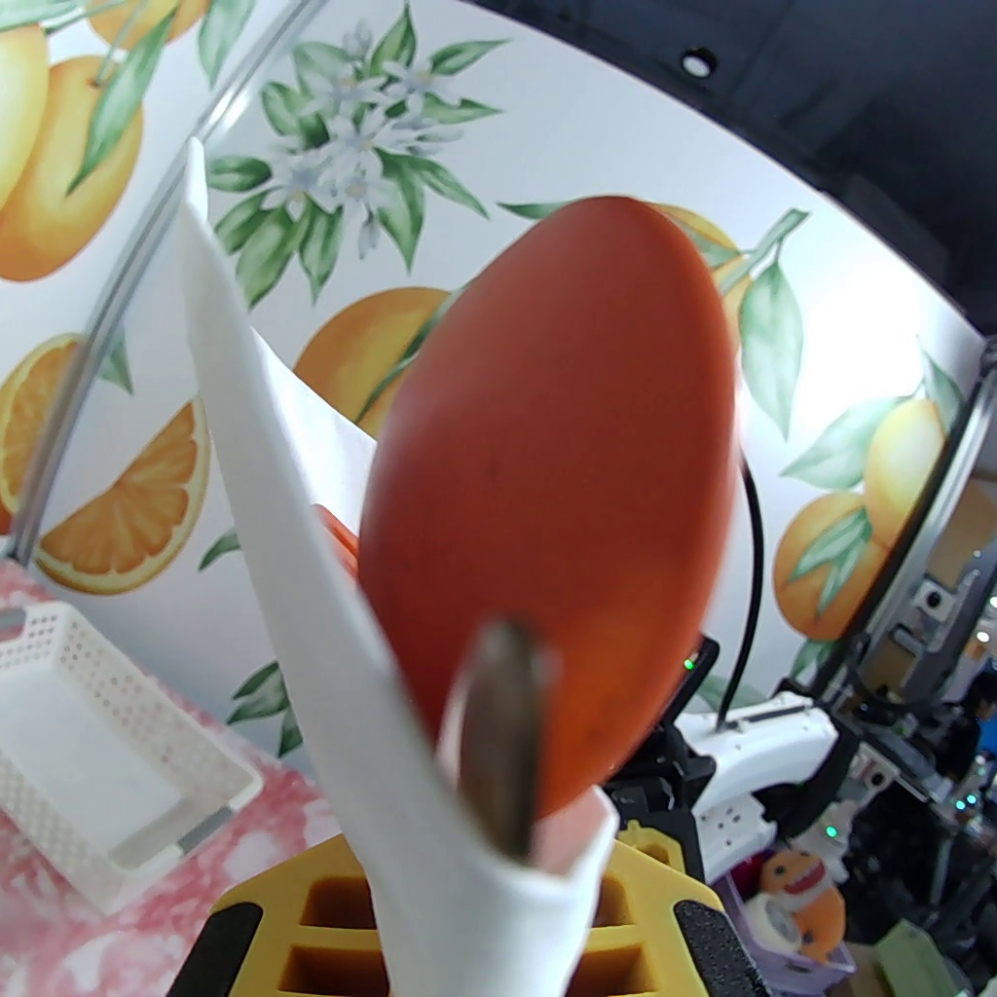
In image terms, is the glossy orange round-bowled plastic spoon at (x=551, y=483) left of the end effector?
No
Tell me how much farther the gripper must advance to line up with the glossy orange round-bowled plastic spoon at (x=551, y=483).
7 millimeters
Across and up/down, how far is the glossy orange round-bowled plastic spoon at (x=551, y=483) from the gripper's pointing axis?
16 millimeters to the right and 50 millimeters up
